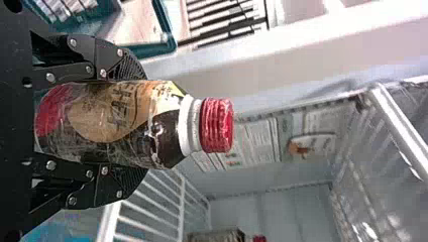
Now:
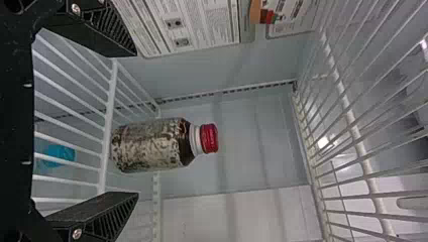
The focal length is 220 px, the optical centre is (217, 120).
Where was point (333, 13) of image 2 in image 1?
[355, 152]
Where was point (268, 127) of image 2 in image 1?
[309, 224]
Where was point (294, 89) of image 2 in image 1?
[330, 188]
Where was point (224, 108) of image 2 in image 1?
[267, 203]
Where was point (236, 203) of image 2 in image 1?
out of view
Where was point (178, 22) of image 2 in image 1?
[233, 155]
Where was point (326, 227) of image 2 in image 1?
out of view
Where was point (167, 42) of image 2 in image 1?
[223, 164]
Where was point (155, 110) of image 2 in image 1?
[206, 206]
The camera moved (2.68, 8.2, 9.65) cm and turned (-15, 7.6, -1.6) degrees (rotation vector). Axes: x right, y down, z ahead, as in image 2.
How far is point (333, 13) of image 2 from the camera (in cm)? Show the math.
In image 1: (355, 152)
Lens distortion: small
Corrected for the turn = (355, 152) rotated by (15, -7.6, 1.6) degrees = (317, 97)
Disparity in y = 97 - 13 = 84 px
Pixels from centre = 97 - 120 = -23 px
Depth = (focal length · move down - pixels from centre · move ahead) / disparity = (220 · 8.2 - (-23) · 9.65) / 84 = (1804 - (-221.95)) / 84 = 2025.95 / 84 = 24.1 cm
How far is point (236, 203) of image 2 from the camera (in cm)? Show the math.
In image 1: out of view, so can't triangulate
Estimated depth ≈ 37.6 cm
